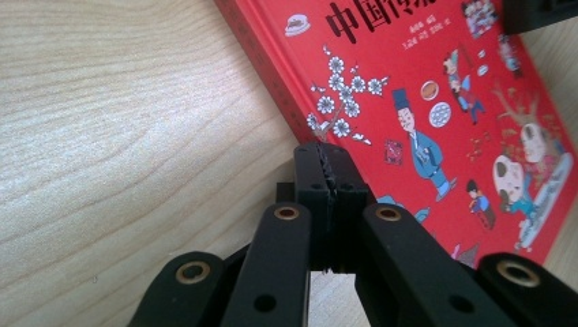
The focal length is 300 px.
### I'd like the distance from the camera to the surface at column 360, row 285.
About 74 millimetres

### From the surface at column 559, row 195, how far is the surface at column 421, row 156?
About 126 millimetres

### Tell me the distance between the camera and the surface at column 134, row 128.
About 87 millimetres

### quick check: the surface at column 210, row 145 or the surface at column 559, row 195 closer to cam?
The surface at column 210, row 145

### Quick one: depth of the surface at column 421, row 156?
About 117 millimetres

